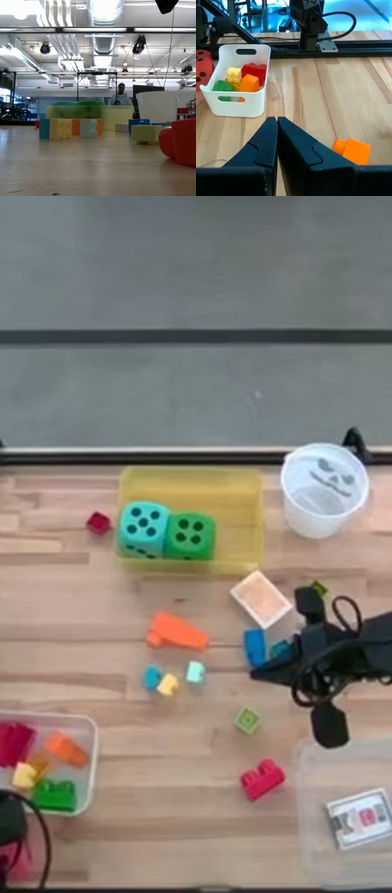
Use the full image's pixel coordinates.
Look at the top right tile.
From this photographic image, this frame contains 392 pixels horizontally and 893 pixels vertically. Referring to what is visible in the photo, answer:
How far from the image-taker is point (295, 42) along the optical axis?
66.1cm

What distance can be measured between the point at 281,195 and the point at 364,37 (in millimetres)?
608

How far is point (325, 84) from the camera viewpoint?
536 mm

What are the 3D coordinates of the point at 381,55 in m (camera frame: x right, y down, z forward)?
(0.262, -0.130, 0.647)

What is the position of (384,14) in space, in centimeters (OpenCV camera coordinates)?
(133.2, -125.8, 318.1)

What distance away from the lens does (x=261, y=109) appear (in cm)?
42.3

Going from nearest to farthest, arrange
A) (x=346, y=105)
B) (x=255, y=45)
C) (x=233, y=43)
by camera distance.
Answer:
(x=346, y=105) → (x=255, y=45) → (x=233, y=43)

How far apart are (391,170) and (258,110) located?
15.36 inches

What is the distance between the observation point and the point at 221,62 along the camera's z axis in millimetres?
506

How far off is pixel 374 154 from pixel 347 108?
0.119 m

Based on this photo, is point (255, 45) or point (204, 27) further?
point (255, 45)

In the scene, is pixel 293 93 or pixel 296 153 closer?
pixel 296 153

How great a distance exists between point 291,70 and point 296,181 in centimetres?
51.0

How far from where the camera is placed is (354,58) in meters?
0.635

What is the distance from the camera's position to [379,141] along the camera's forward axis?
16.38 inches

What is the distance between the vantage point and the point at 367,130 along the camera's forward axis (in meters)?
0.435

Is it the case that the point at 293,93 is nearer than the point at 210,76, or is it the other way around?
the point at 210,76

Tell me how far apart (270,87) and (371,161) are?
277 mm

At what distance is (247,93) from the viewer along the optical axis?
38.0 cm

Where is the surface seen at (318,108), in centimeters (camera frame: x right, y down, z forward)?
(5.3, 2.5, 46.9)

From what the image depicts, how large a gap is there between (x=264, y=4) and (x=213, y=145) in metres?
2.625

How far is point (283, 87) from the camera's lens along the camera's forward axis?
0.518 meters

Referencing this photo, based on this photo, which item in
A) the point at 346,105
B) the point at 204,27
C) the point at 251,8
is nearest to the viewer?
the point at 204,27
